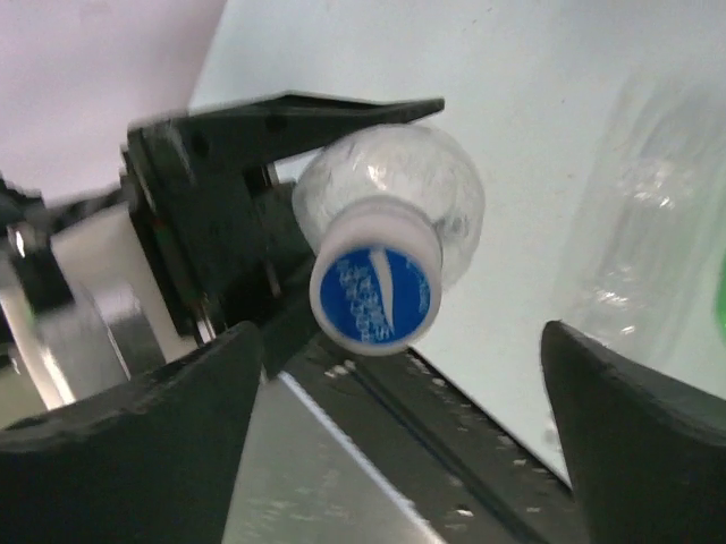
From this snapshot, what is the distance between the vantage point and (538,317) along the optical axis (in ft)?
1.264

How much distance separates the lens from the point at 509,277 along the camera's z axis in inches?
15.74

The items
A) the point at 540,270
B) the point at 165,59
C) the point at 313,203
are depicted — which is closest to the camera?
the point at 313,203

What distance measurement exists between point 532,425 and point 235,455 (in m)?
0.319

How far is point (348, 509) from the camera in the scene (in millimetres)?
500

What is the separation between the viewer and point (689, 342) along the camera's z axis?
320mm

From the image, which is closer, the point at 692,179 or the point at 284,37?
the point at 692,179

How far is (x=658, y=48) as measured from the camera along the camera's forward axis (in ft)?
1.089

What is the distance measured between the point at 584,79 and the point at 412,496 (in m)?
0.391

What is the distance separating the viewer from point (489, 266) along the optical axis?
0.411 metres

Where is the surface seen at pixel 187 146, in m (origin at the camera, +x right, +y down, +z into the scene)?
(-0.054, -0.039, 0.156)

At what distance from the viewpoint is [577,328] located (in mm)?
366

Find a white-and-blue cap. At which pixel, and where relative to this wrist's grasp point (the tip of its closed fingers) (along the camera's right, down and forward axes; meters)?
(377,297), offset (-0.008, -0.013, -0.042)

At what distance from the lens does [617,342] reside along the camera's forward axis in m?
0.348

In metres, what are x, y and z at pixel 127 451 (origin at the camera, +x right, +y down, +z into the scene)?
(-0.038, 0.029, 0.082)

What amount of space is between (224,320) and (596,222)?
0.293 m

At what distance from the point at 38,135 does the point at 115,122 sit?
89mm

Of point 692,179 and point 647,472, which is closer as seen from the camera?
point 647,472
